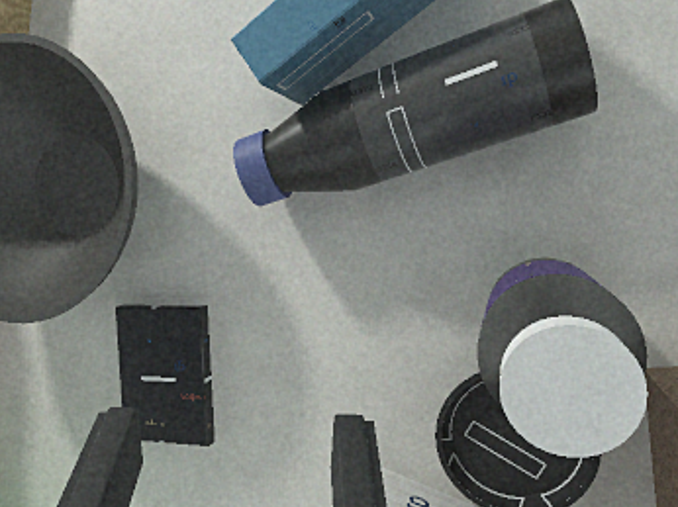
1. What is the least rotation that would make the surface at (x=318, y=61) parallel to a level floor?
90 degrees
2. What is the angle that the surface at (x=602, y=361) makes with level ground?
0 degrees
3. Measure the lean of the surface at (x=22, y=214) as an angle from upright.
45 degrees
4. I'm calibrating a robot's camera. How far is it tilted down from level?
75 degrees
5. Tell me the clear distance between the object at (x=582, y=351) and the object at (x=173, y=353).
13 cm
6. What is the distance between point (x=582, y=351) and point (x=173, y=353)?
21 cm
